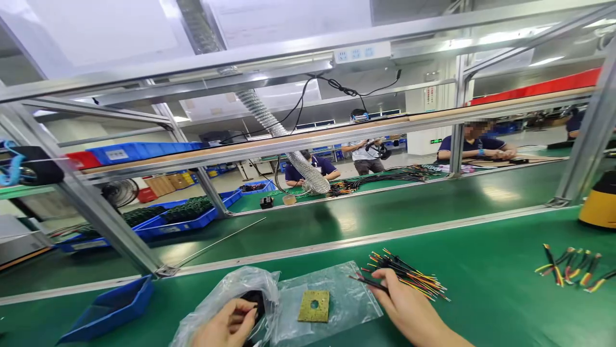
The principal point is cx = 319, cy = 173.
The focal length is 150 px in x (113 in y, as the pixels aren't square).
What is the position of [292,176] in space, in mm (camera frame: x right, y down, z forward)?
(-267, 33, 1487)

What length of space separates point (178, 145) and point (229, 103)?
1.341 feet

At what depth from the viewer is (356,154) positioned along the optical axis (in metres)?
1.905

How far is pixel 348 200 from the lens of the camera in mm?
938

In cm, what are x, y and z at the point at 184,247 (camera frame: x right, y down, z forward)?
(-62.6, 44.5, 70.4)

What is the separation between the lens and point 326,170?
4.836 ft

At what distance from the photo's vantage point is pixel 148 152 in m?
0.466

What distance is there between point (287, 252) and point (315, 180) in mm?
409

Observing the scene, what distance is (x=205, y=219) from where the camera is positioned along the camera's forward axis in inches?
36.32

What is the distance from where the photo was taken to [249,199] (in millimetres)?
1263

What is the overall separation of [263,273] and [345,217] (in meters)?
0.535

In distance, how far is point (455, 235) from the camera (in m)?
0.473

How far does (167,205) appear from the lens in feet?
4.343

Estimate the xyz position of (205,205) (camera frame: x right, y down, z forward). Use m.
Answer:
(-0.825, 0.294, 1.102)

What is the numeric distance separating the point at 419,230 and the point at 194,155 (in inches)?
30.29

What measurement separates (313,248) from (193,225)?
0.780m

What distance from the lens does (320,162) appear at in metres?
1.459
